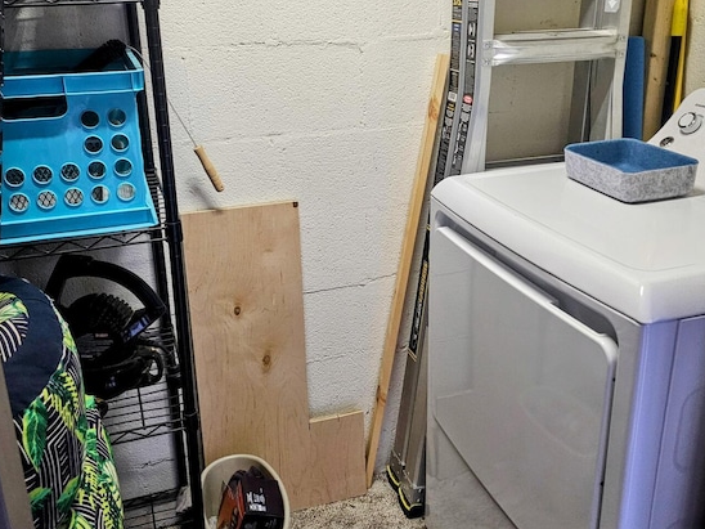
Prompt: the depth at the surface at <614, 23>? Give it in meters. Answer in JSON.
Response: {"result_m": 1.982}

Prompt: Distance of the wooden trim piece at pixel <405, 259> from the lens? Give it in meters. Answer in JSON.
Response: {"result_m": 2.164}

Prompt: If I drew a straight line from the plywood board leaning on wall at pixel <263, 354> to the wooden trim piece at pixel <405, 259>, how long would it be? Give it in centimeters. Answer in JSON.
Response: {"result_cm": 41.8}

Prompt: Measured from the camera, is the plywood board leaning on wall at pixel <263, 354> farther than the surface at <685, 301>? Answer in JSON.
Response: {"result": true}

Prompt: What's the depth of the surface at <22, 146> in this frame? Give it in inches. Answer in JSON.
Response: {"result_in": 60.6}

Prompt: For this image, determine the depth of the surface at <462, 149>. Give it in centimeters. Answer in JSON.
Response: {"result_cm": 196.9}

